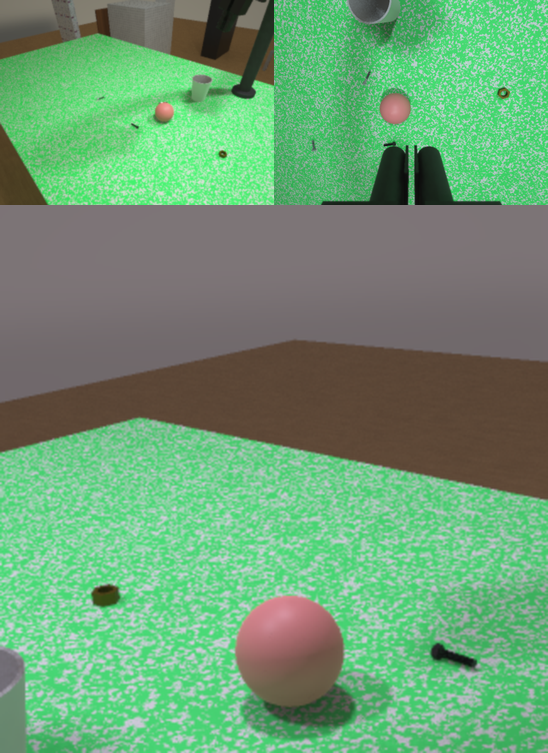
Could you figure out which of the ball at pixel (x=395, y=108) and the bolt at pixel (x=366, y=79) is farther away?
the bolt
Answer this for the image: the surface at (x=365, y=126) closer to the camera than the nut at pixel (x=505, y=95)?
no
What's the z-distance of the surface at (x=350, y=104) from the camera, in centimetres?
46.6 centimetres
Order the cup at pixel (x=374, y=10) and the surface at (x=329, y=48) by distance to the camera: which is closest?
the cup at pixel (x=374, y=10)
Along the viewing direction, how far away is the surface at (x=513, y=185), in centimetres?
43.8 centimetres
What is the distance between the camera and the surface at (x=297, y=167), in centimetres?
57.2 centimetres
